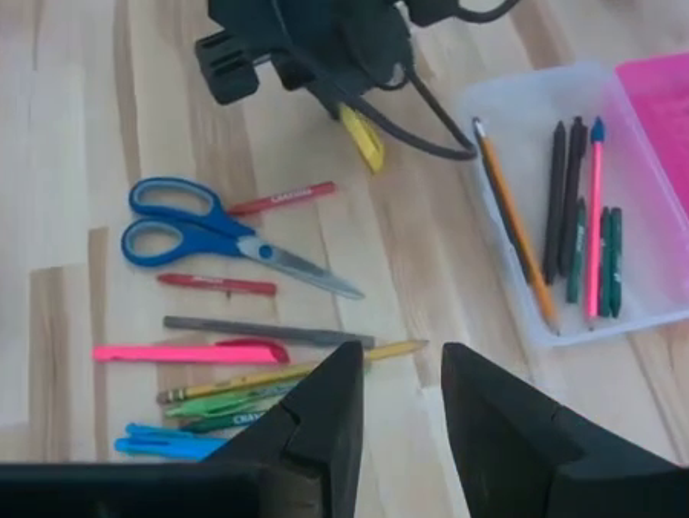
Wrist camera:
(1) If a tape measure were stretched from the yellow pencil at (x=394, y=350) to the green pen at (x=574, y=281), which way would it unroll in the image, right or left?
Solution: Right.
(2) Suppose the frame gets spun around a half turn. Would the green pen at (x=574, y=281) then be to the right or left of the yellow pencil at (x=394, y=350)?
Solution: Left.
